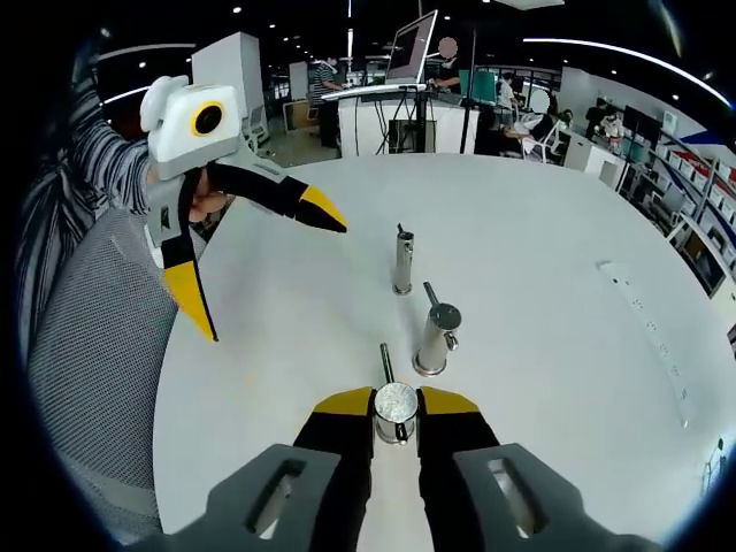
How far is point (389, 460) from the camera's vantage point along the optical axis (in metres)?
0.130

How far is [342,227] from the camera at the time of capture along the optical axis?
0.193m

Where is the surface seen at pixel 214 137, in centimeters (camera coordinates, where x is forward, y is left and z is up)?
(12.3, 12.4, 10.6)

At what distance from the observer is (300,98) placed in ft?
11.024

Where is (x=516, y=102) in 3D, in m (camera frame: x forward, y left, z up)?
(2.796, -2.251, 3.006)

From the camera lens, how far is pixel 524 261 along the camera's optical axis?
26.2 cm

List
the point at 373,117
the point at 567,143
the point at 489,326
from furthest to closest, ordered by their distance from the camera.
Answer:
the point at 567,143
the point at 373,117
the point at 489,326

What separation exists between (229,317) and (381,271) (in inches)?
6.55

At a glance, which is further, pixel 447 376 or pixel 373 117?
pixel 373 117

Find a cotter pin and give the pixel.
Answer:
(385, 363)

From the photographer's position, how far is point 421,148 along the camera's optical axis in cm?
78.0

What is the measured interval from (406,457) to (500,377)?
0.313 ft

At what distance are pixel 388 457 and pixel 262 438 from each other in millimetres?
92

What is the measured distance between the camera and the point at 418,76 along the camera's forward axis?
437mm

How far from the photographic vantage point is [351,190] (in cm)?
39.0

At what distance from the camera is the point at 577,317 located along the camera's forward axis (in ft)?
0.659

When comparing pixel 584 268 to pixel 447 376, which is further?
pixel 584 268

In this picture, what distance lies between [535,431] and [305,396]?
179mm
